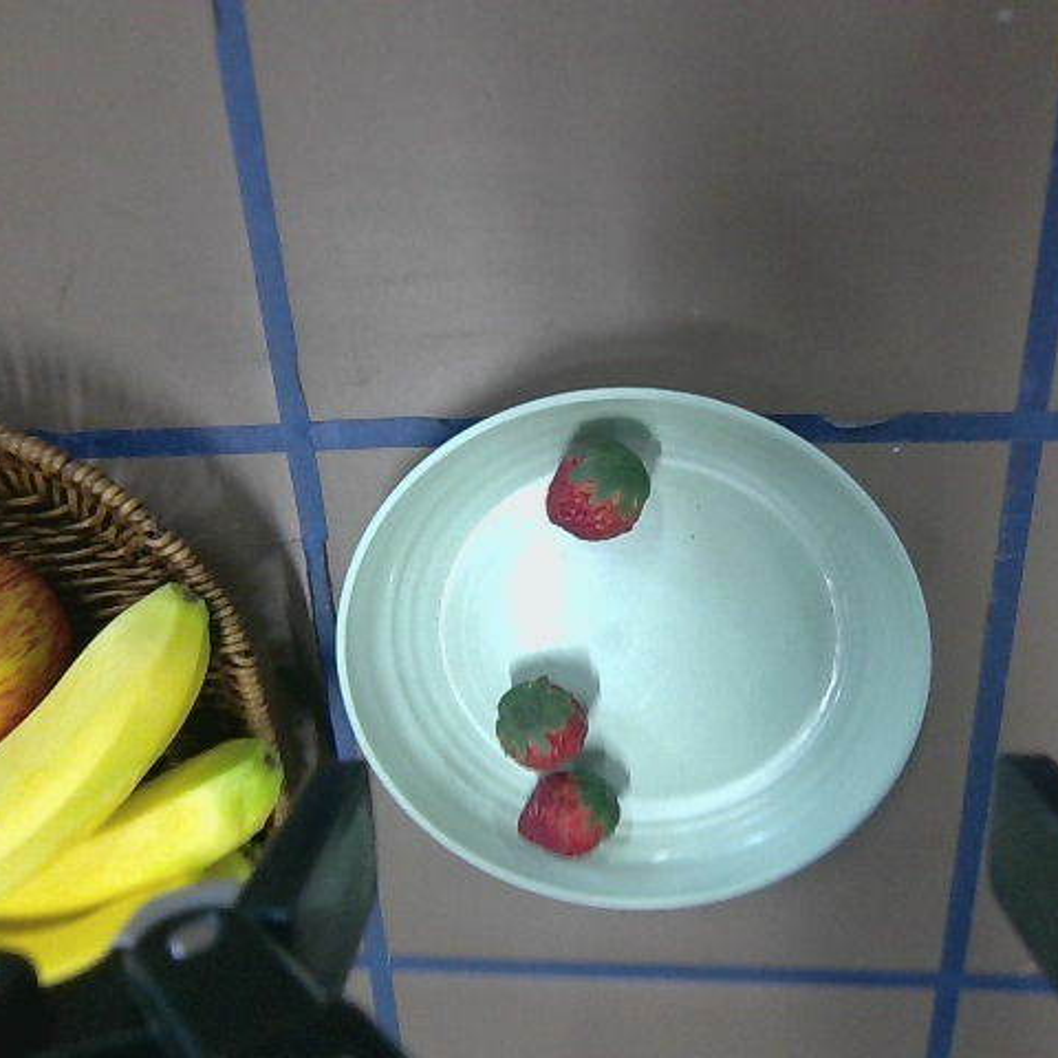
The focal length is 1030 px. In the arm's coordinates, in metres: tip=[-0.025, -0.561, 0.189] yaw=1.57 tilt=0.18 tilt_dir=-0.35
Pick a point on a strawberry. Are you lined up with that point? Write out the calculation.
Strawberry: pixel (600, 486)
Going straight down, the gripper lands at: (688, 446)
Gap right in the image ≈ -0.027 m
Gap up in the image ≈ -0.007 m
Image right, in the arm's axes = (cos(yaw), sin(yaw)) = (cos(1.57), sin(1.57)) = (0.001, 1.000)
Image up, in the arm's axes = (-sin(yaw), cos(yaw)) = (-1.000, 0.001)
Move = gap right · image right + gap up · image up = -0.027 · (0.001, 1.000) + (-0.007) · (-1.000, 0.001) = (0.007, -0.027) m
New position = tip + move = (-0.025, -0.561) + (0.007, -0.027) = (-0.018, -0.588) m
Length of the move = √(0.007² + (-0.027)²) = 0.028 m
Lined up (within 0.02 m)? 0.028 ≥ 0.02, so no
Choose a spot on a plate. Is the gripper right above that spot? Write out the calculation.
Plate: pixel (743, 640)
Going straight down, the gripper lands at: (688, 446)
Gap right in the image ≈ 0.019 m
Gap up in the image ≈ -0.072 m
Image right, in the arm's axes = (cos(yaw), sin(yaw)) = (cos(1.57), sin(1.57)) = (0.001, 1.000)
Image up, in the arm's axes = (-sin(yaw), cos(yaw)) = (-1.000, 0.001)
Move = gap right · image right + gap up · image up = 0.019 · (0.001, 1.000) + (-0.072) · (-1.000, 0.001) = (0.072, 0.019) m
New position = tip + move = (-0.025, -0.561) + (0.072, 0.019) = (0.047, -0.542) m
Length of the move = √(0.072² + 0.019²) = 0.074 m
Lined up (within 0.02 m)? 0.074 ≥ 0.02, so no
